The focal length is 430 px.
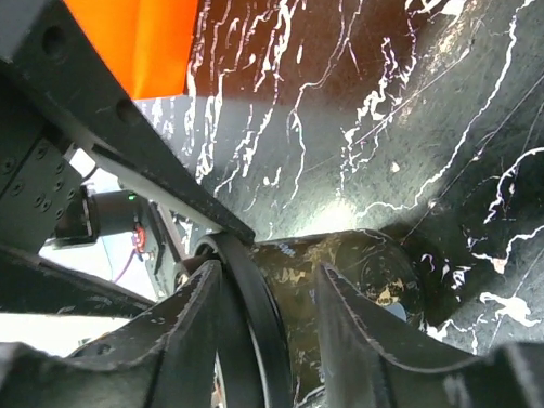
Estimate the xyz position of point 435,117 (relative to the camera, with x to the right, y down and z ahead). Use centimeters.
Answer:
(7.3, -3.8, 18.9)

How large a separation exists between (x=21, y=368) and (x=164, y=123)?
1.617 feet

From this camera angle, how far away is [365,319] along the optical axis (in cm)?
9.1

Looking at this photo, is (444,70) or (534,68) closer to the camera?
(534,68)

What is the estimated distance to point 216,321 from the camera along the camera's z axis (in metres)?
0.12

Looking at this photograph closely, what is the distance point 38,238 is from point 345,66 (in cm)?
17.4

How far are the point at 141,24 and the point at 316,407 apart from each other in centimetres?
33.9

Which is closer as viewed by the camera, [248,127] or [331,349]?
[331,349]

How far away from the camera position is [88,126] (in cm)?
12.8

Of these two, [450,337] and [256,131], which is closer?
[450,337]

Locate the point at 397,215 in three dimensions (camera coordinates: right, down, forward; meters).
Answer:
(0.064, 0.006, 0.215)

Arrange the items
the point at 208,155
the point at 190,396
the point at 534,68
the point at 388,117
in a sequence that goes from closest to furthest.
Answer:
the point at 190,396
the point at 534,68
the point at 388,117
the point at 208,155

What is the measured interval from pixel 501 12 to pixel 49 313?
0.19 m

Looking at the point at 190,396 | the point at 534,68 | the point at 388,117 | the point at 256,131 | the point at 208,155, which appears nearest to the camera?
the point at 190,396

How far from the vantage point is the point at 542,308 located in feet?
0.52

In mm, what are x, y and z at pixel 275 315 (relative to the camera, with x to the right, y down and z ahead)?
(1, 38, 142)

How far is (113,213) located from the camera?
58.5 cm

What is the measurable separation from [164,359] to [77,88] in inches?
3.41

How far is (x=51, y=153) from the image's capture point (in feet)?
0.51

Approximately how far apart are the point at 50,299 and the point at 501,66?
7.05 inches

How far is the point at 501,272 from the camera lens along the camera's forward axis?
17.1 cm

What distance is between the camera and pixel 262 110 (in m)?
0.31

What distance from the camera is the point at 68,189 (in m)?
0.18
